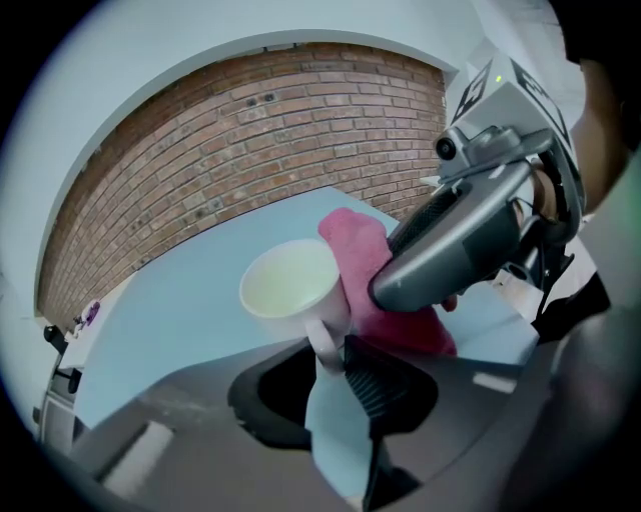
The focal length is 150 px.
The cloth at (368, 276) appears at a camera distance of 7.7 centimetres.
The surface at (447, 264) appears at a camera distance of 5.1 centimetres.
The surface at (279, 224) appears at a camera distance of 42.4 centimetres.
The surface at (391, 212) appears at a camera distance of 85.3 centimetres.
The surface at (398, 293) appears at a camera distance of 6.3 centimetres.
